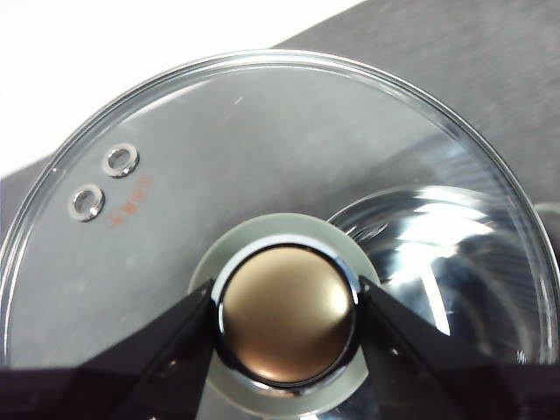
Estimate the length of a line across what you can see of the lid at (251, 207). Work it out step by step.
Real span ~ 21.9 cm
Opposite edges: (21, 210), (530, 205)
Apparent span = sqrt((530 - 21)**2 + (210 - 205)**2) = 509 px
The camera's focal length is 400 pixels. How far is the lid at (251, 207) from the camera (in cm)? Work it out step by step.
Distance from the camera = focal length * real span / apparent span = 400 * 21.9 / 509 = 17.2 cm
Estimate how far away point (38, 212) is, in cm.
18.3
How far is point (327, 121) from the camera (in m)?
0.189
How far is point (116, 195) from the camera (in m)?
0.185
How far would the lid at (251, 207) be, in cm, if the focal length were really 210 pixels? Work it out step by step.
Distance from the camera = focal length * real span / apparent span = 210 * 21.9 / 509 = 9.0 cm
